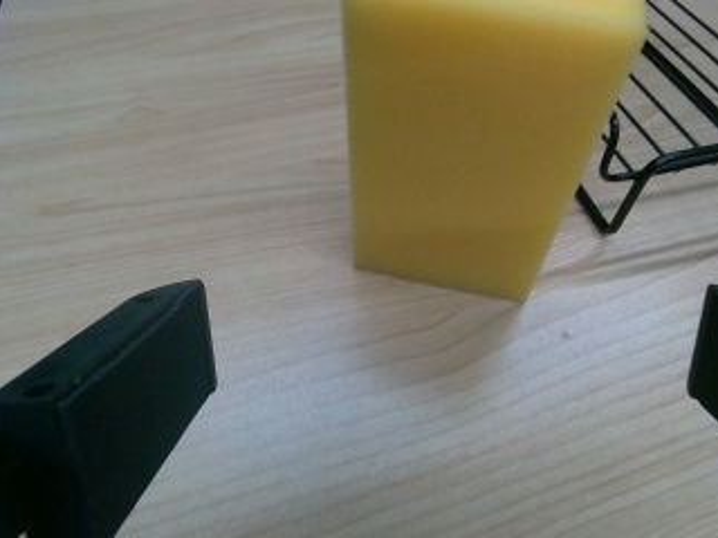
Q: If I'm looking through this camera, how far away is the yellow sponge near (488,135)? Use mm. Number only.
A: 129
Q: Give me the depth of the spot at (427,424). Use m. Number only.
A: 0.160
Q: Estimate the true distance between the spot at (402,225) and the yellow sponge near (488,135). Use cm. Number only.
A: 4.8
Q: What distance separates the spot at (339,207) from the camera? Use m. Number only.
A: 0.216
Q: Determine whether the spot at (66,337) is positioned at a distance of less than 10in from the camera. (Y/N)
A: Y
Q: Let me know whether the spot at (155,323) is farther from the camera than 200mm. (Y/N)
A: N
